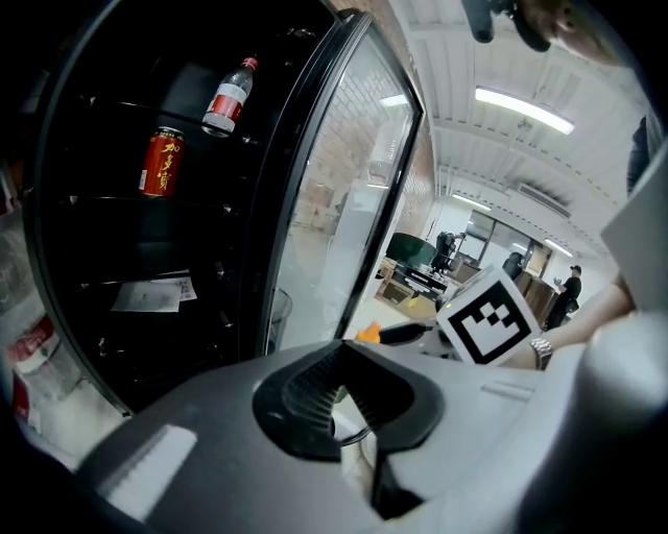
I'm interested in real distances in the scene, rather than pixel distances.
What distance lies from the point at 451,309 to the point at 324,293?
1.290 ft

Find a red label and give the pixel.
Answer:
[228,101]

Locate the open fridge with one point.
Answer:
[125,343]

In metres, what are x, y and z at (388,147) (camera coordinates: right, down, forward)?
(0.142, -0.330, 0.371)

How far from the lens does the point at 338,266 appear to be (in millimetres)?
462

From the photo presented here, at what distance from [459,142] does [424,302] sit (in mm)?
3241

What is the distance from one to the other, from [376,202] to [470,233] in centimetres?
548.0

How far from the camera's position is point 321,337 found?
59.3cm

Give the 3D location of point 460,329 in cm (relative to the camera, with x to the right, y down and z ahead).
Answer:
(9.3, 4.9, 9.8)

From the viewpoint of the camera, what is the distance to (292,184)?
0.675ft

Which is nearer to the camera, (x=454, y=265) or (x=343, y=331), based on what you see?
(x=343, y=331)

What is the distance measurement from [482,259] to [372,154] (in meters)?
5.70

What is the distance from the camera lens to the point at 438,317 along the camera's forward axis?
110mm

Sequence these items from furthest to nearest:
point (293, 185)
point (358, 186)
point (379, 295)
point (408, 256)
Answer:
1. point (408, 256)
2. point (379, 295)
3. point (358, 186)
4. point (293, 185)

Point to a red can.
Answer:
[159,161]

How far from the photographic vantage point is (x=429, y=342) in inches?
5.04

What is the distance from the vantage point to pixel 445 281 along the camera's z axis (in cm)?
118.9

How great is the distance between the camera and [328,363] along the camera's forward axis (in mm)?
88

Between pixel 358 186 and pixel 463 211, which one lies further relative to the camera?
pixel 463 211

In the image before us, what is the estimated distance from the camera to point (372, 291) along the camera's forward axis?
127.9cm
